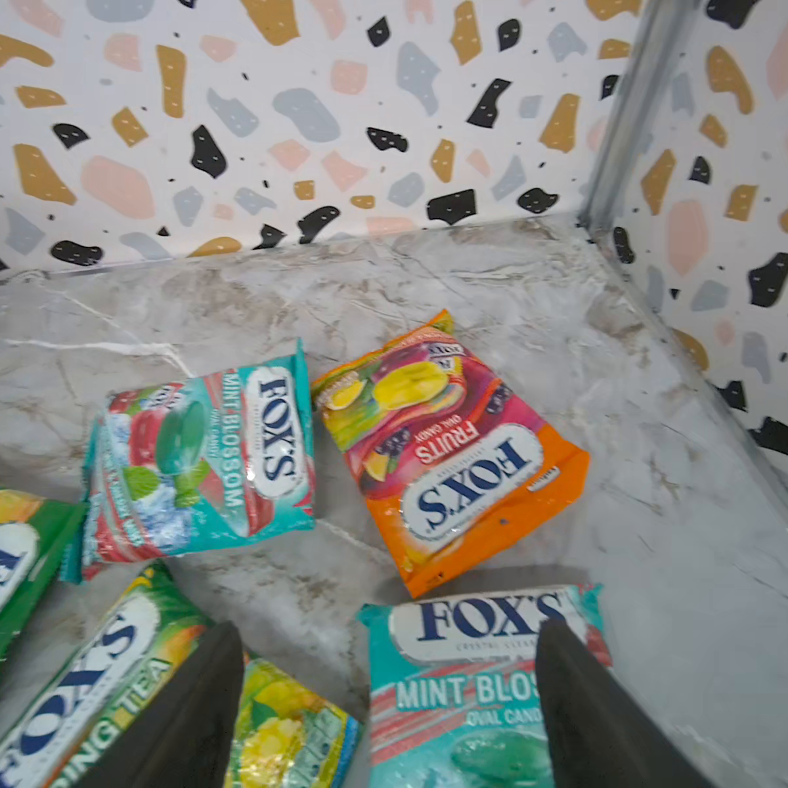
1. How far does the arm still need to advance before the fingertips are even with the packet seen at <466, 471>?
15.8 cm
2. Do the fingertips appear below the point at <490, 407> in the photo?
yep
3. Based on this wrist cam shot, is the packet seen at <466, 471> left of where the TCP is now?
nope
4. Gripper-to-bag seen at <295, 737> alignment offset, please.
left by 4.1 cm, then down by 13.4 cm
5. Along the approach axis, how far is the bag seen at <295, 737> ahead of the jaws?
5.2 cm
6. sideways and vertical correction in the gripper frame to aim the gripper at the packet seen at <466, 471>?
right by 5.0 cm, then down by 7.5 cm
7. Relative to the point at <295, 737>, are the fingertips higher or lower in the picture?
higher
